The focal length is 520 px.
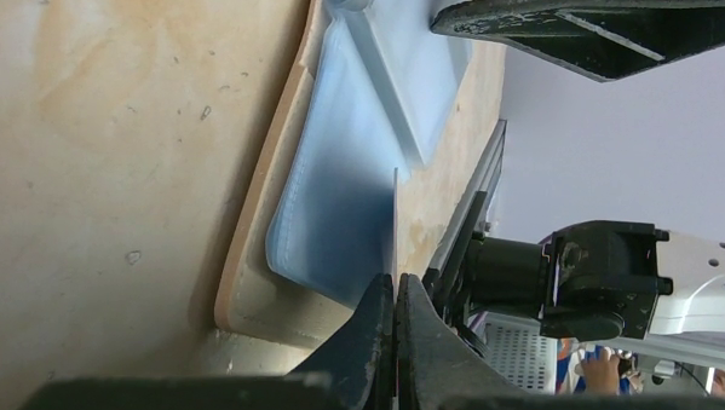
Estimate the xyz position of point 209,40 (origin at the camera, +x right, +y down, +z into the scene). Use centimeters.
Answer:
(-2.7, -2.9, 9.5)

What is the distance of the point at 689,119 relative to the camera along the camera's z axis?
0.61 m

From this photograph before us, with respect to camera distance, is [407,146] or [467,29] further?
[407,146]

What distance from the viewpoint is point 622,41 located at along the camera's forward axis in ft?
0.54

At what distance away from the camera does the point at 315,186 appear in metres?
0.13

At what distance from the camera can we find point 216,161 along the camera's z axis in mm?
102

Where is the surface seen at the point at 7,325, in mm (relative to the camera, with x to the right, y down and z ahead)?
(-43, 15, 66)

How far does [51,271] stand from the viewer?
0.07 meters

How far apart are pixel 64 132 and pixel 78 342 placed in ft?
0.10

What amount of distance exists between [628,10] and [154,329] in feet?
0.52

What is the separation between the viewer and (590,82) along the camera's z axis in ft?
2.08

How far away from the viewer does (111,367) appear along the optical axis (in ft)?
0.27

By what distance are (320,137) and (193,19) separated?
0.151ft

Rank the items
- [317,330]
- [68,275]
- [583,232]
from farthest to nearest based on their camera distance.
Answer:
[583,232]
[317,330]
[68,275]

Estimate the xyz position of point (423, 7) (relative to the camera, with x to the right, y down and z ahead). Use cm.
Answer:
(1.8, -5.9, 15.5)

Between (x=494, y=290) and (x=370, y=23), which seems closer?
(x=370, y=23)

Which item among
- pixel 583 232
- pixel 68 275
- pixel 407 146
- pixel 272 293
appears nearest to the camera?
pixel 68 275

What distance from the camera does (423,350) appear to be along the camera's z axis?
0.287ft

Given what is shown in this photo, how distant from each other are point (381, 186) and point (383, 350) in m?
0.10

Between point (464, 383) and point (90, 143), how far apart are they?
6.2cm

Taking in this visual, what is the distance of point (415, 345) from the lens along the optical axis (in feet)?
0.29

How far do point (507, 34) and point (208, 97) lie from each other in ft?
0.36

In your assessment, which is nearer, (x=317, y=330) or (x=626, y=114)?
(x=317, y=330)
